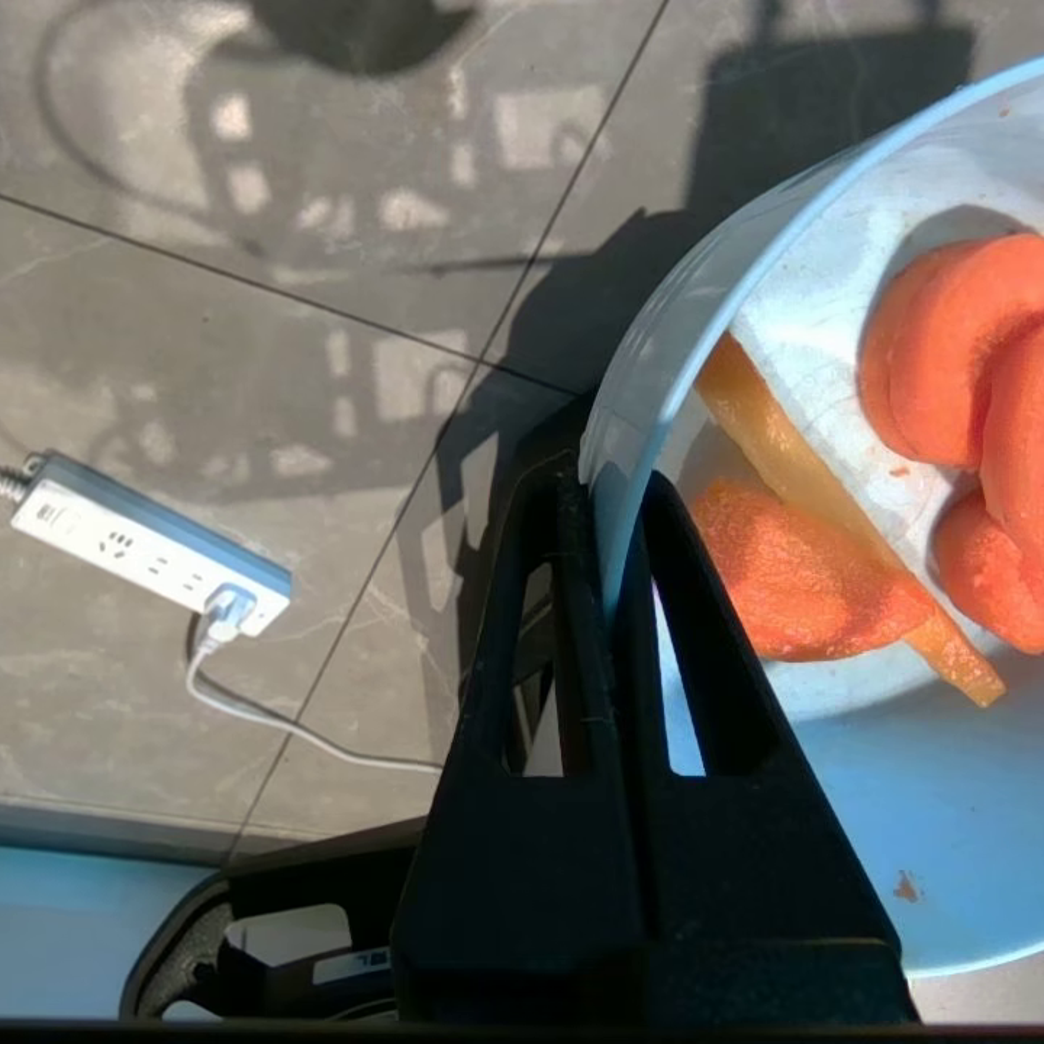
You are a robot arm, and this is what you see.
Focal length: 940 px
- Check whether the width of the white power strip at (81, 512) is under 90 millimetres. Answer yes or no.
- yes
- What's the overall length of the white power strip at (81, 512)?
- Roughly 204 millimetres at its longest.
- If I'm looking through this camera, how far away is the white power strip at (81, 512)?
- About 664 millimetres.
